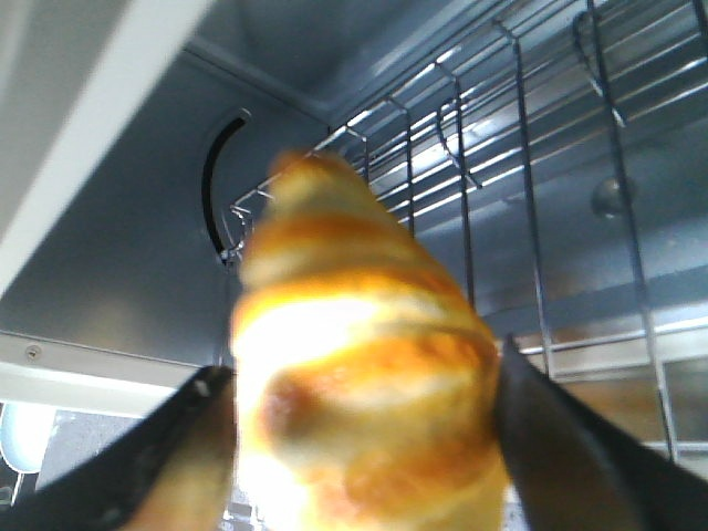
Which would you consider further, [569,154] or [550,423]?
[569,154]

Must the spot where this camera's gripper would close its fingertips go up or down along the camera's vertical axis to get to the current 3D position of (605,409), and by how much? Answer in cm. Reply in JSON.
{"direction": "down", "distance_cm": 2.1}

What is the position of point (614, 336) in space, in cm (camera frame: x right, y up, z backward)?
(9.1, -2.9, -19.0)

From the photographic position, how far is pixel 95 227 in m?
0.25

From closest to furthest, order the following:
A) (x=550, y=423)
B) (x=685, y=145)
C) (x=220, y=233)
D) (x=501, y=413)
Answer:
(x=550, y=423)
(x=501, y=413)
(x=685, y=145)
(x=220, y=233)

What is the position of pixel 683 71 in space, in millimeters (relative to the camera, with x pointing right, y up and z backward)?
(118, 64, -195)

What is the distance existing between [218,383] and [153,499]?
30mm

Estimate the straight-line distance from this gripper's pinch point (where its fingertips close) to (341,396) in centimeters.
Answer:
0.6

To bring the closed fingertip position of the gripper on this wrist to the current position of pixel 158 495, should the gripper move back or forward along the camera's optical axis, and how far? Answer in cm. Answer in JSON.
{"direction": "back", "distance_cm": 3.8}

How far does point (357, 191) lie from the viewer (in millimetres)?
160

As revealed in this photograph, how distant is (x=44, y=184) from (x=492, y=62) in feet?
0.77

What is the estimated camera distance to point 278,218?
0.482 ft

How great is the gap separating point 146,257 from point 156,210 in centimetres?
2.6

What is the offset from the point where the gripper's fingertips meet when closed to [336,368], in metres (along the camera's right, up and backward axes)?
(-0.006, 0.007, -0.001)

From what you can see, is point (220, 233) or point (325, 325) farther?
point (220, 233)

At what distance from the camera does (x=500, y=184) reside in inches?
9.73

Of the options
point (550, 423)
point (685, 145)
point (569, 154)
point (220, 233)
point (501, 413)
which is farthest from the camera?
point (220, 233)

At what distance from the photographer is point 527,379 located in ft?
0.33

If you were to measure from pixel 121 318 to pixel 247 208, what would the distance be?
93 mm

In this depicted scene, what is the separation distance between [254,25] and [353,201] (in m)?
0.19

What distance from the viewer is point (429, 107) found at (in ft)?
0.95

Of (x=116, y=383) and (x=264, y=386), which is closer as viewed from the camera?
(x=264, y=386)

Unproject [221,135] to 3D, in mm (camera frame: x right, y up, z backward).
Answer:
(-74, 68, -315)

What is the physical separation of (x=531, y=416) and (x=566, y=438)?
1.1 cm

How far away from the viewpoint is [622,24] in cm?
21.8

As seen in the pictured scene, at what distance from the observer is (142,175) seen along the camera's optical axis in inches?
10.80

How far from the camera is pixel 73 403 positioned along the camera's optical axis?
9.37 inches
